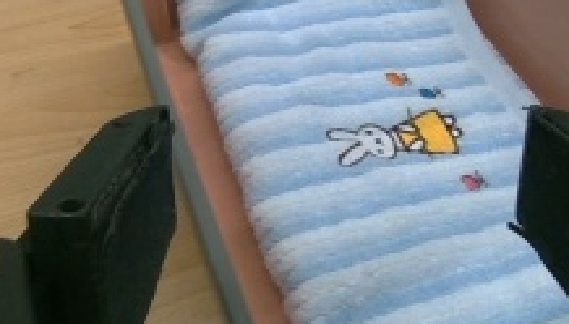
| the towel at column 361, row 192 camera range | 226 millimeters |
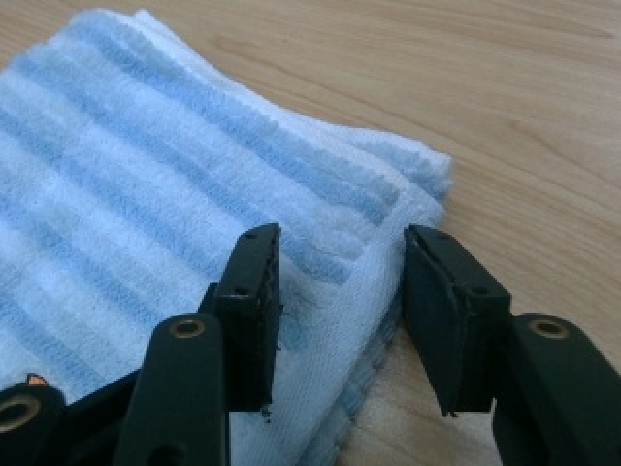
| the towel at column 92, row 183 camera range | 114 millimeters |
